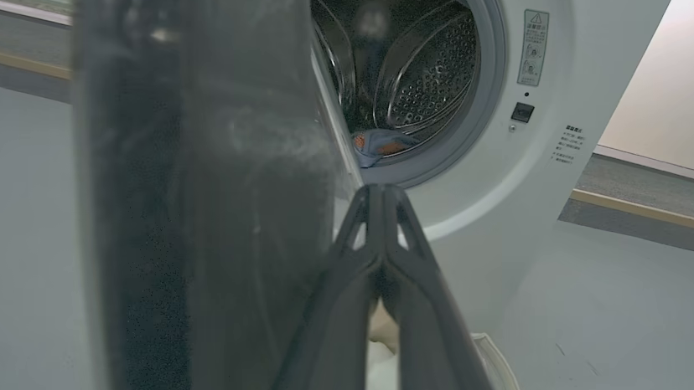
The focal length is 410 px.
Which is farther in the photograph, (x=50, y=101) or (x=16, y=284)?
(x=50, y=101)

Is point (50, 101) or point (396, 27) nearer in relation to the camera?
point (396, 27)

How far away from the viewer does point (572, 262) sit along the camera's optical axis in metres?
1.028

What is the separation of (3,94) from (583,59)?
5.149 feet

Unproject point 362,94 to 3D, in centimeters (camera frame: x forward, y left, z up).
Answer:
(83.9, -3.2, 20.7)

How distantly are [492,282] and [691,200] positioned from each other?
109.4cm

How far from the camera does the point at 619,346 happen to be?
2.697 ft

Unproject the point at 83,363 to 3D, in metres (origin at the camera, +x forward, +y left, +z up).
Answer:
(0.637, 0.370, -0.237)

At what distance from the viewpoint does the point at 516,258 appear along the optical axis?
1.807ft

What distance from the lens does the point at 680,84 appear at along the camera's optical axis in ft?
4.057

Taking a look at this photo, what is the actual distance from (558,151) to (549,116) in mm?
44

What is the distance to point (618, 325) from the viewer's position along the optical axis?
871mm

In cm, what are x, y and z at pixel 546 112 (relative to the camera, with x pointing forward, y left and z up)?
(45.1, -23.1, 9.5)

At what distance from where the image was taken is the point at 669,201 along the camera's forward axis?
3.847 feet

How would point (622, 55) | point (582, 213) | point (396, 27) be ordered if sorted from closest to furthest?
1. point (622, 55)
2. point (396, 27)
3. point (582, 213)

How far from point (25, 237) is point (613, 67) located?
1.021 meters

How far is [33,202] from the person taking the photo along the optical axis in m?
0.925

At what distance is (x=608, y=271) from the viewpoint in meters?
1.016

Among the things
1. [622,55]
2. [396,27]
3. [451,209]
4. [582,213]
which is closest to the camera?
[622,55]

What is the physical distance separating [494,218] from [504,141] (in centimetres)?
10.3

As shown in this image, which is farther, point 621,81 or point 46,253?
point 46,253

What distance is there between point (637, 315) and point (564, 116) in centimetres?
72.8

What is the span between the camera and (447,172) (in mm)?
517
